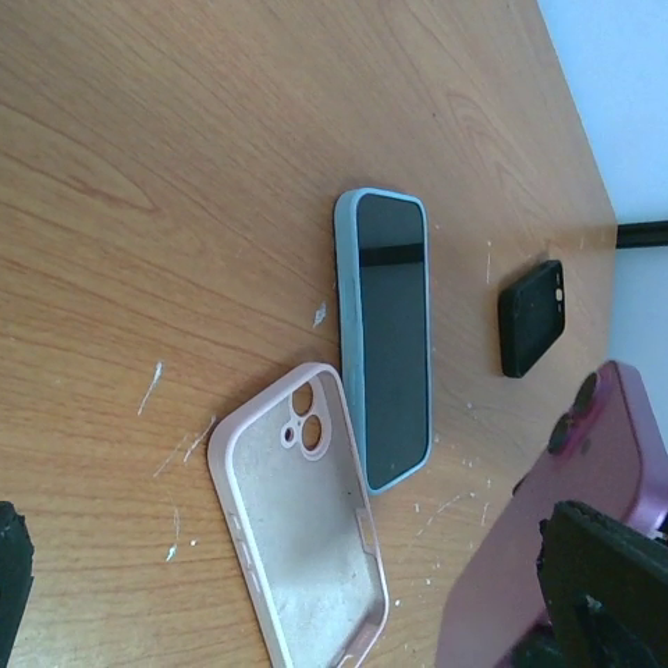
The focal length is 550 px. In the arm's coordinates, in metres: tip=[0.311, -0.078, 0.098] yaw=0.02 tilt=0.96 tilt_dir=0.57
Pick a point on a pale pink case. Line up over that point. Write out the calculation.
Pale pink case: at (295, 501)
Going straight down, the gripper lands at: (36, 461)
Gap right in the image ≈ 0.116 m
Gap up in the image ≈ -0.037 m
Image right, in the arm's axes = (cos(yaw), sin(yaw)) = (cos(0.02), sin(0.02)) = (1.000, 0.020)
Image up, in the arm's axes = (-sin(yaw), cos(yaw)) = (-0.020, 1.000)
Move = gap right × image right + gap up × image up = 0.116 × (1.000, 0.020) + (-0.037) × (-0.020, 1.000) = (0.117, -0.035) m
Target = tip + move = (0.311, -0.078) + (0.117, -0.035) = (0.428, -0.113) m
Distance to move = √(0.117² + (-0.035)²) = 0.122 m
Lined up already (within 0.02 m)? 0.122 ≥ 0.02, so no
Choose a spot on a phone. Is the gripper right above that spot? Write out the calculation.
Phone: at (382, 233)
Going straight down, the gripper lands at: (36, 461)
Gap right in the image ≈ 0.166 m
Gap up in the image ≈ 0.087 m
Image right, in the arm's axes = (cos(yaw), sin(yaw)) = (cos(0.02), sin(0.02)) = (1.000, 0.020)
Image up, in the arm's axes = (-sin(yaw), cos(yaw)) = (-0.020, 1.000)
Move = gap right × image right + gap up × image up = 0.166 × (1.000, 0.020) + 0.087 × (-0.020, 1.000) = (0.164, 0.090) m
Target = tip + move = (0.311, -0.078) + (0.164, 0.090) = (0.475, 0.012) m
Distance to move = √(0.164² + 0.090²) = 0.187 m
Lined up (within 0.02 m)? 0.187 ≥ 0.02, so no
